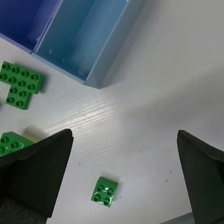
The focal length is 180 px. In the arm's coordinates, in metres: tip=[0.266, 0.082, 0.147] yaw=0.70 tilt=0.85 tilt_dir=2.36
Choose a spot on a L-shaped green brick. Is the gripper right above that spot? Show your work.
L-shaped green brick: pixel (20, 84)
Spot straight below the gripper: (136, 120)
Error right in the image ≈ -0.177 m
Error up in the image ≈ 0.056 m
Image right, in the arm's axes = (cos(yaw), sin(yaw)) = (cos(0.70), sin(0.70)) = (0.765, 0.644)
Image up, in the arm's axes = (-sin(yaw), cos(yaw)) = (-0.644, 0.765)
Move = error right * image right + error up * image up = -0.177 * (0.765, 0.644) + 0.056 * (-0.644, 0.765) = (-0.171, -0.071) m
Goal = tip + move = (0.266, 0.082) + (-0.171, -0.071) = (0.095, 0.011) m
Distance to move = sqrt((-0.171)^2 + (-0.071)^2) = 0.185 m
Lined up (within 0.02 m)? 0.185 >= 0.02, so no
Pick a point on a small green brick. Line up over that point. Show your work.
Small green brick: pixel (104, 191)
Spot straight below the gripper: (136, 120)
Error right in the image ≈ -0.047 m
Error up in the image ≈ -0.106 m
Image right, in the arm's axes = (cos(yaw), sin(yaw)) = (cos(0.70), sin(0.70)) = (0.765, 0.644)
Image up, in the arm's axes = (-sin(yaw), cos(yaw)) = (-0.644, 0.765)
Move = error right * image right + error up * image up = -0.047 * (0.765, 0.644) + (-0.106) * (-0.644, 0.765) = (0.032, -0.111) m
Goal = tip + move = (0.266, 0.082) + (0.032, -0.111) = (0.298, -0.029) m
Distance to move = sqrt(0.032^2 + (-0.111)^2) = 0.116 m
Lined up before the move (within 0.02 m)? 0.116 >= 0.02, so no
